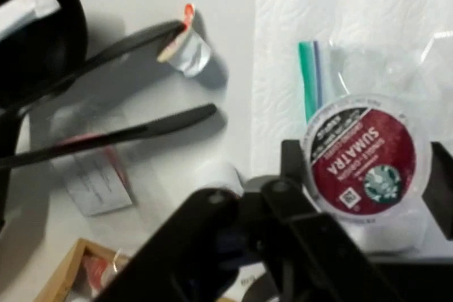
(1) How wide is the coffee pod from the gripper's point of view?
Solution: 47 millimeters
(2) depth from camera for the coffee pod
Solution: 151 millimeters
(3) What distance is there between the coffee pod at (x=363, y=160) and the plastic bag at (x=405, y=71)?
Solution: 223 millimeters
